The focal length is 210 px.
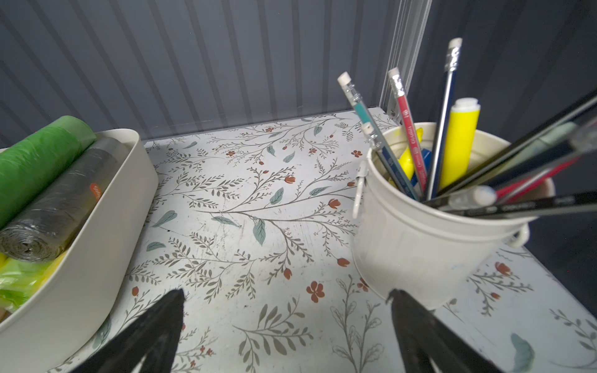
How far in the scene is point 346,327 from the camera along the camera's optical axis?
0.173m

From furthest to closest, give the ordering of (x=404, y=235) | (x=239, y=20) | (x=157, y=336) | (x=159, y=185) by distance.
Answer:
(x=239, y=20), (x=159, y=185), (x=404, y=235), (x=157, y=336)

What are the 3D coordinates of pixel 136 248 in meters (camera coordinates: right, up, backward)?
(-0.177, -0.071, -0.242)

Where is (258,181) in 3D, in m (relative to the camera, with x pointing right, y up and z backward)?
(-0.046, 0.003, -0.312)

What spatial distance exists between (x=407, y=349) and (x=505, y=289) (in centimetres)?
17.8

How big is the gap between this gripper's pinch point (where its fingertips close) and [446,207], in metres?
0.094

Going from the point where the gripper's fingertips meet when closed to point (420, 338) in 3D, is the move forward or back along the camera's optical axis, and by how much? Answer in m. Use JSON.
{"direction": "back", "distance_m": 0.020}

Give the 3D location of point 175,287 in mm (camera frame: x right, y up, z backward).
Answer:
(-112, -96, -207)

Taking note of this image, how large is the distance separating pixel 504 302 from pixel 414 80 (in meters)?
0.364

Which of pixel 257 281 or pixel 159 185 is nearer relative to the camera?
pixel 257 281

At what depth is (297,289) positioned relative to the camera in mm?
198

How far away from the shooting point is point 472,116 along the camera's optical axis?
0.465 ft

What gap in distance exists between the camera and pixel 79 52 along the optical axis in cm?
35.9

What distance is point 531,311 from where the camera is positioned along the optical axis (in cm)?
17.2

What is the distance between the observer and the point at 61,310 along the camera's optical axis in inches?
5.94

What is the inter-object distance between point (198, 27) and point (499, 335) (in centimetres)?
51.2

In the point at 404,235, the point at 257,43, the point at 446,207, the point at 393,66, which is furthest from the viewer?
the point at 393,66

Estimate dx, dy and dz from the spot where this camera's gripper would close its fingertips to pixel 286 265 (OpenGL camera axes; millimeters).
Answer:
(-3, -28, -120)

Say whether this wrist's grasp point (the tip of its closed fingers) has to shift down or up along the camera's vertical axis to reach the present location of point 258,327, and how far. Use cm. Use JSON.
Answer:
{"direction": "down", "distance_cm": 6.5}

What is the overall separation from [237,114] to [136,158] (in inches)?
9.40

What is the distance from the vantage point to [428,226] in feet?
0.402

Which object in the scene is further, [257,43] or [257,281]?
[257,43]

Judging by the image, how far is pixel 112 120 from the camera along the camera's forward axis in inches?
16.99

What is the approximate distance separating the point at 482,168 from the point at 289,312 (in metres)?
0.179

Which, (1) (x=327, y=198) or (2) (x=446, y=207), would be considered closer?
(2) (x=446, y=207)

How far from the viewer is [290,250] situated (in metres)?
0.228

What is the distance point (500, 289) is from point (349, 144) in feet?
0.806
